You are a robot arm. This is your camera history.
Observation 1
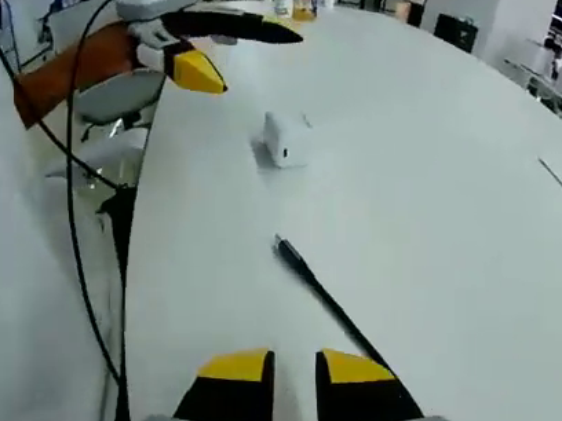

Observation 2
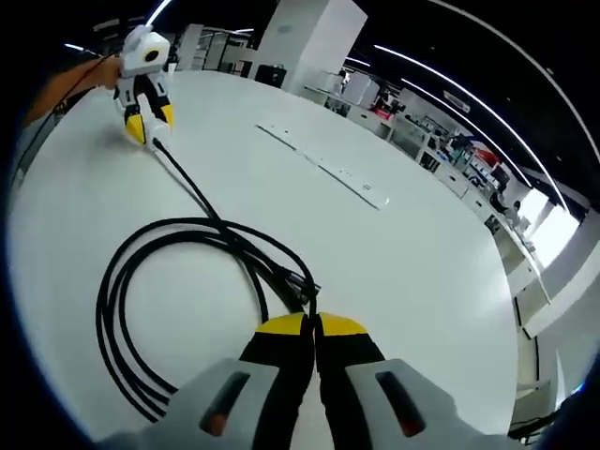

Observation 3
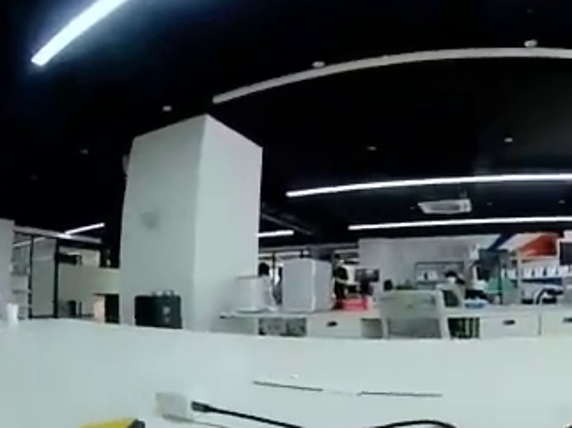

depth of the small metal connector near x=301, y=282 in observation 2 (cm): 15.0
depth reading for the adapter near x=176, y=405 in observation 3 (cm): 37.4
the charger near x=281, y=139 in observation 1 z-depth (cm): 23.2
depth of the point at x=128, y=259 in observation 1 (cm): 18.1
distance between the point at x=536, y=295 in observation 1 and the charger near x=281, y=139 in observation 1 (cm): 26.1
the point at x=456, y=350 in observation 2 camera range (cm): 14.7
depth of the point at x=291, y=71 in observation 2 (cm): 214.8
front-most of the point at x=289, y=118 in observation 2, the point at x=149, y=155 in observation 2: point at x=149, y=155 in observation 2
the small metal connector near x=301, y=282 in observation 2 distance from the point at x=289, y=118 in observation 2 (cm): 47.9
